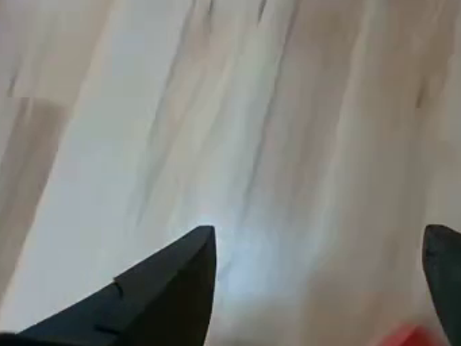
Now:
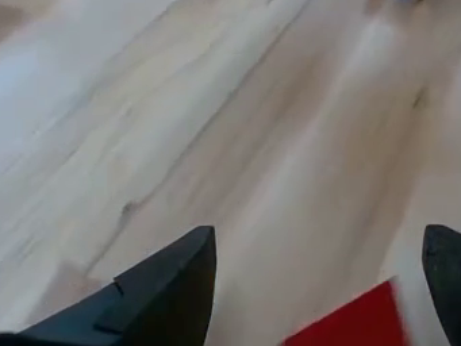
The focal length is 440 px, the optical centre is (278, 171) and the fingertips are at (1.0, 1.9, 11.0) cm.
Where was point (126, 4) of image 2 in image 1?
[137, 67]
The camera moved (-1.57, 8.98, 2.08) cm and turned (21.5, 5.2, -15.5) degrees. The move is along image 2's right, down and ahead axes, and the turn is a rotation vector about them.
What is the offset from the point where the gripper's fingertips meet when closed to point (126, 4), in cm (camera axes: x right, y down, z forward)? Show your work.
In image 1: (137, 67)
Lens distortion: small
Corrected for the turn = (137, 67) rotated by (-21.5, -5.2, 15.5) degrees = (108, 193)
Parallax in y = 193 - 4 = 189 px
Pixels from centre = 193 - 171 = 22 px
Depth = (focal length * move down - pixels from centre * move ahead) / parallax = (440 * 8.98 - 22 * 2.08) / 189 = (3951.2 - 45.76) / 189 = 3905.44 / 189 = 20.7 cm
Right of the camera = (x - centre x) * depth / focal length = (126 - 278) * 20.7 / 440 = -7.2 cm
Down from the camera = (y - centre y) * depth / focal length = (4 - 171) * 20.7 / 440 = -7.9 cm
Offset = (right, down, depth) - fingertips = (-7.2, -7.9, 20.7) - (1.0, 1.9, 11.0) = (-8.2, -9.8, 9.7) cm
Would the fingertips close on that exact spot? no
